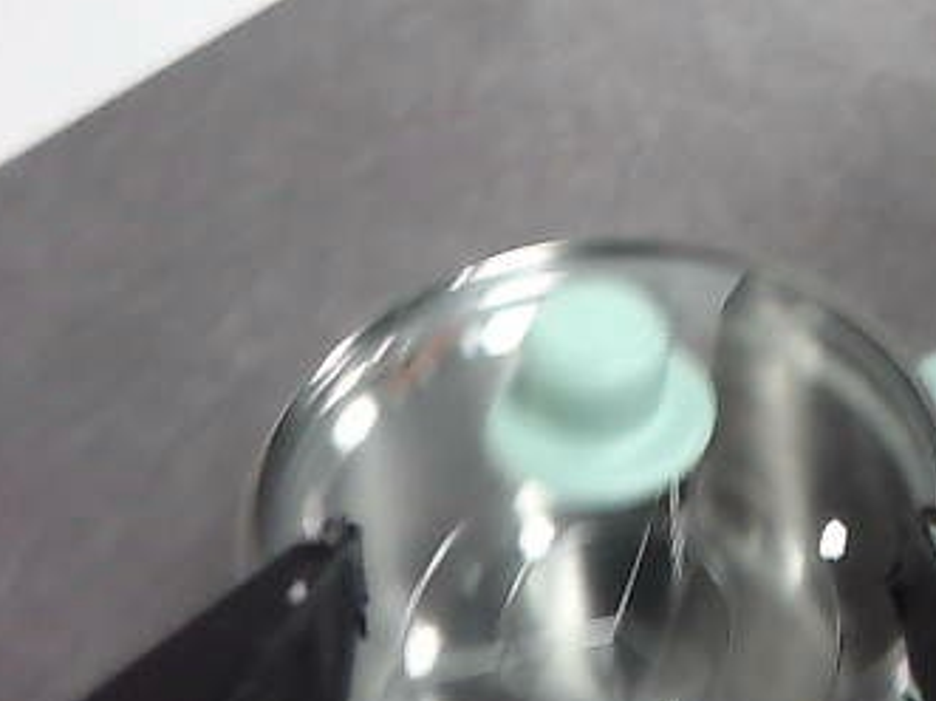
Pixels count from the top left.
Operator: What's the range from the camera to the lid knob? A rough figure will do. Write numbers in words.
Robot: Twenty-six centimetres.
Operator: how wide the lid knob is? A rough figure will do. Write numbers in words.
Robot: Four centimetres.
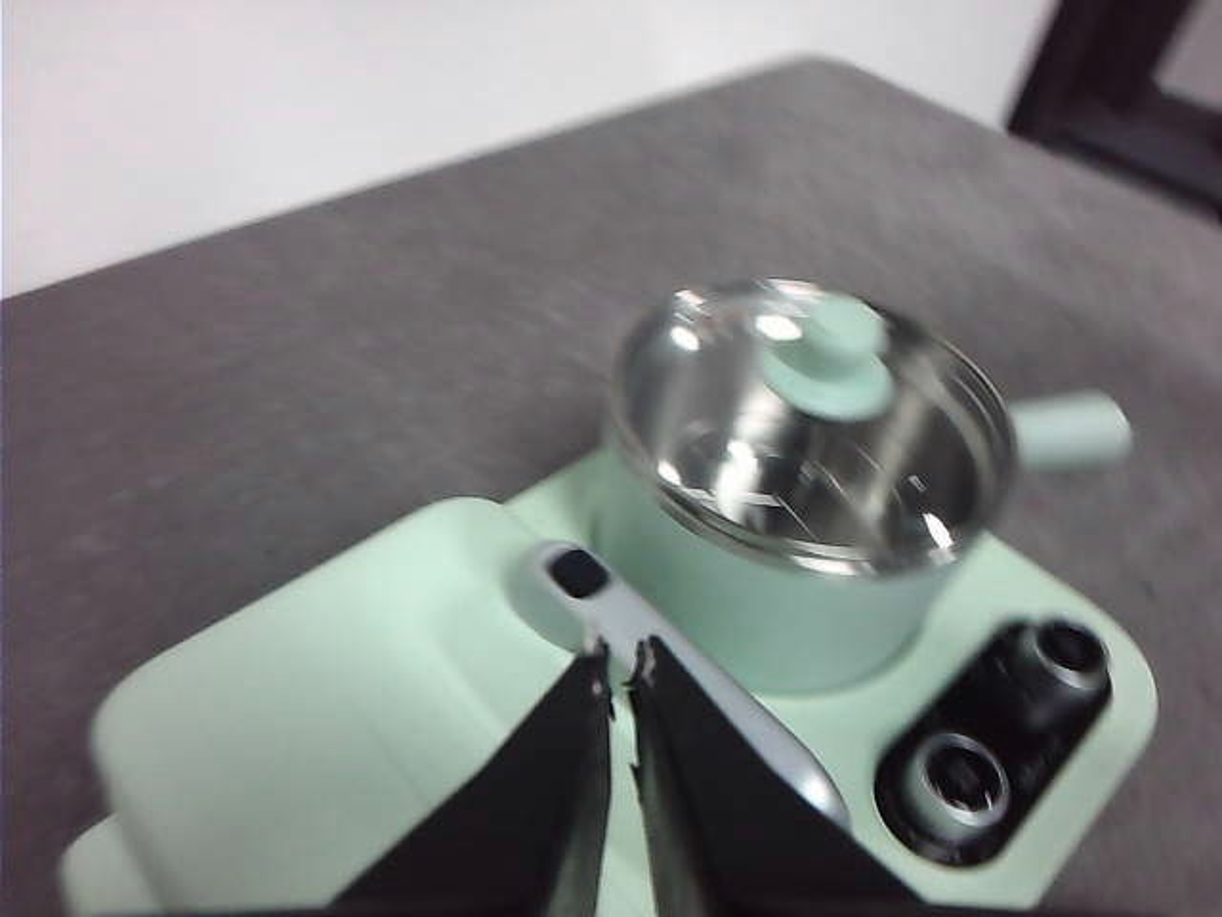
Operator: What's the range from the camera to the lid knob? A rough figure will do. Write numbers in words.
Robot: Thirty-one centimetres.
